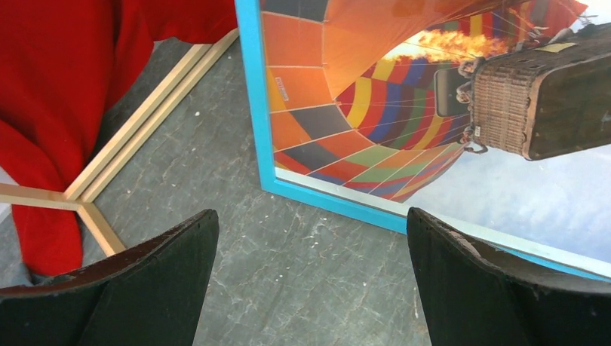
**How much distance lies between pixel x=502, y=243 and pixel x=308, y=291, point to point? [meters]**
The straight-line distance between pixel x=502, y=243 and pixel x=308, y=291 is 0.219 meters.

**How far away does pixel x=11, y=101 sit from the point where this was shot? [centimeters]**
Pixel x=11, y=101 sits 39.8 centimeters from the camera.

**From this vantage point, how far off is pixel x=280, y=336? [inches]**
Looking through the camera, pixel x=280, y=336 is about 15.5 inches away.

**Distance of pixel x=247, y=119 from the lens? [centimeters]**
The estimated depth of pixel x=247, y=119 from the camera is 46.6 centimeters.

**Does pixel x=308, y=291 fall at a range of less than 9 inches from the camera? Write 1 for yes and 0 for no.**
0

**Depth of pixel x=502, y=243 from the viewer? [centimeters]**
The distance between the lens and pixel x=502, y=243 is 31.9 centimeters.

